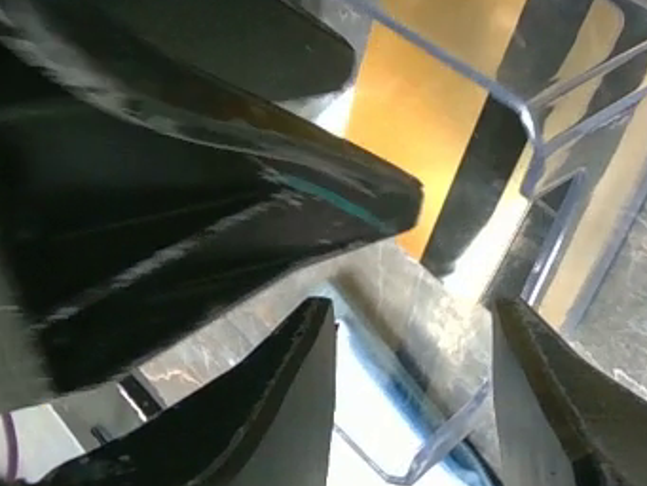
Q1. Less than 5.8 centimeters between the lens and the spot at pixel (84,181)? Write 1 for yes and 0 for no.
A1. 0

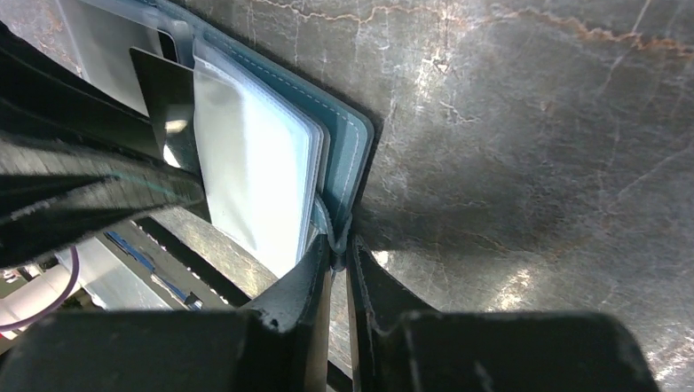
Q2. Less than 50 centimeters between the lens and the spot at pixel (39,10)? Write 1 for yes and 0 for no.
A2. 1

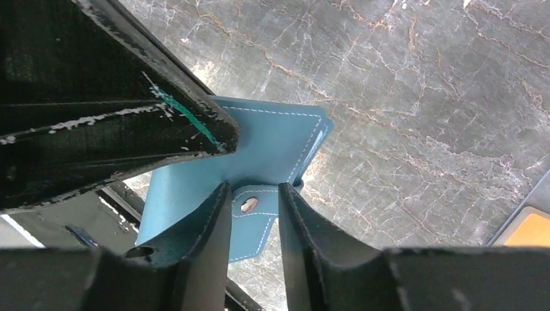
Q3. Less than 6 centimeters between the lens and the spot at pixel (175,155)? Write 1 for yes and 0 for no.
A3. 0

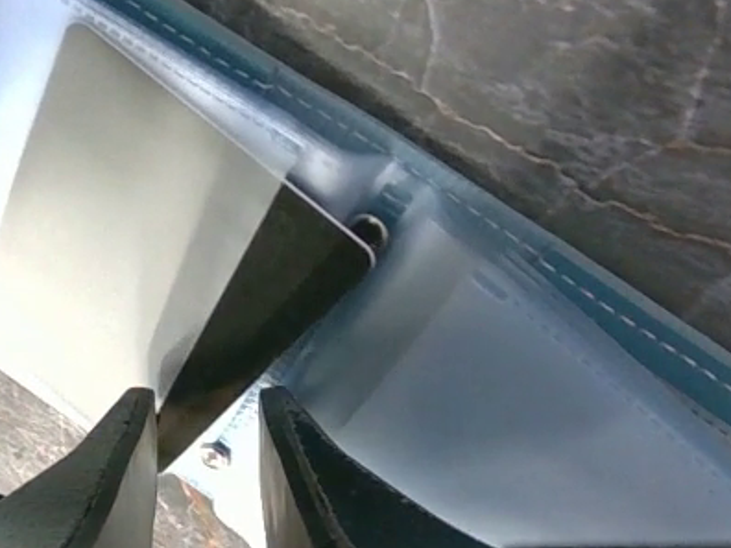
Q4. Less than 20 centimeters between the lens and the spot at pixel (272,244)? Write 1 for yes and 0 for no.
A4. 1

